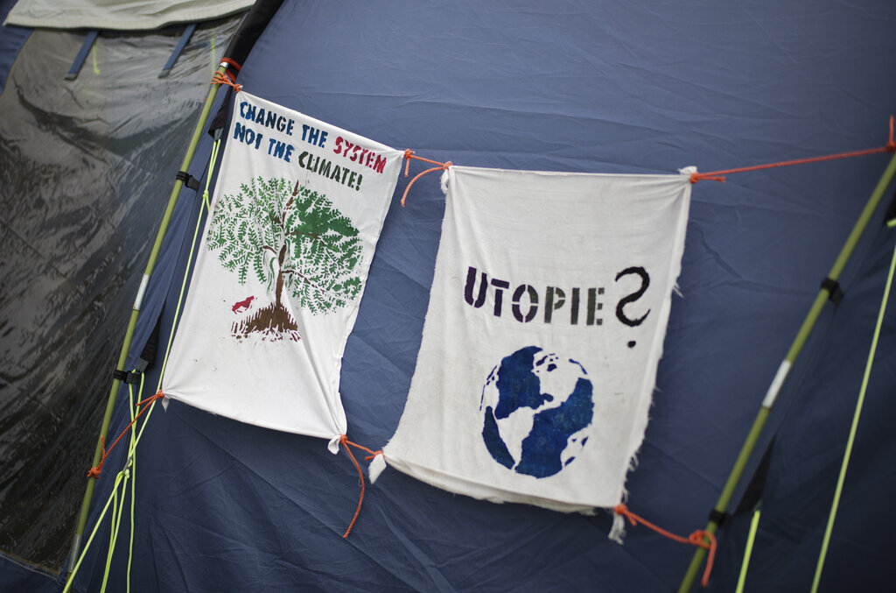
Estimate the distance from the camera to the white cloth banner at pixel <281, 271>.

1.84 m

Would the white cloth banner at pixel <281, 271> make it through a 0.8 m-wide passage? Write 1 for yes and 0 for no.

1

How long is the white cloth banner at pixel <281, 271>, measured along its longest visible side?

0.60 m

